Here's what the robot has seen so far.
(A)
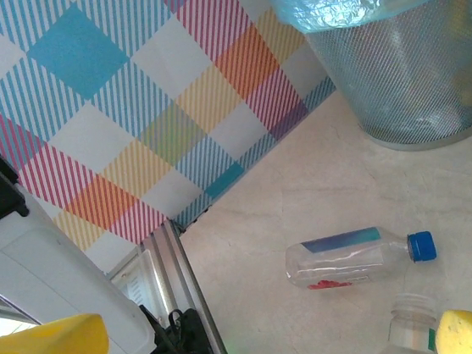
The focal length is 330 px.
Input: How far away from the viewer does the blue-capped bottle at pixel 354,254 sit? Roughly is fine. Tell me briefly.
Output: Roughly 14 inches.
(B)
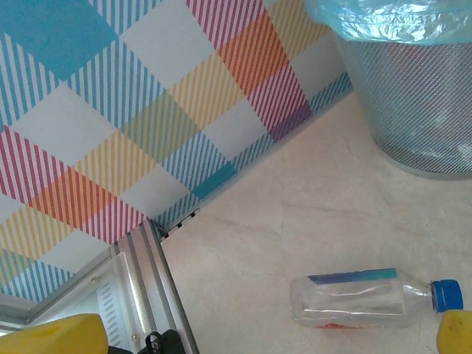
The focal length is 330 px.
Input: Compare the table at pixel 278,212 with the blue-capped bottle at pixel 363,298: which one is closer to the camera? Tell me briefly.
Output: The blue-capped bottle, it seems.
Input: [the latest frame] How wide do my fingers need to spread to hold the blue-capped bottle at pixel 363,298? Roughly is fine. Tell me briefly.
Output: roughly 2 inches
